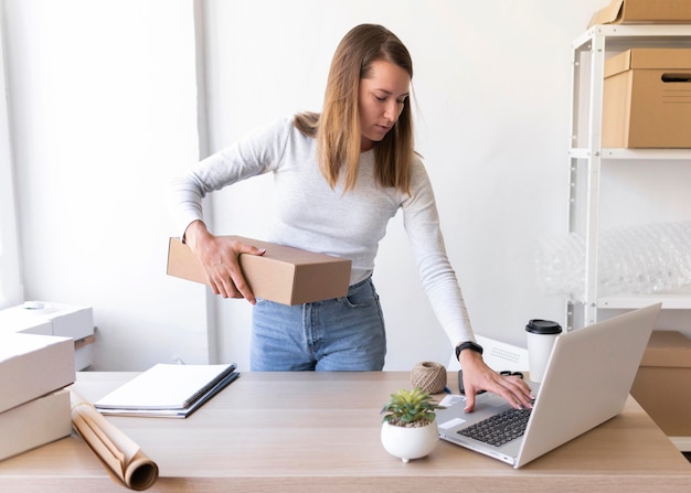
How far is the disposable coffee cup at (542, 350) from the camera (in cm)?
149.2
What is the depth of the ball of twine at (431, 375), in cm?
149.7
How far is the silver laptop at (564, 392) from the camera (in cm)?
119.1
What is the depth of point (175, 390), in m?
1.492
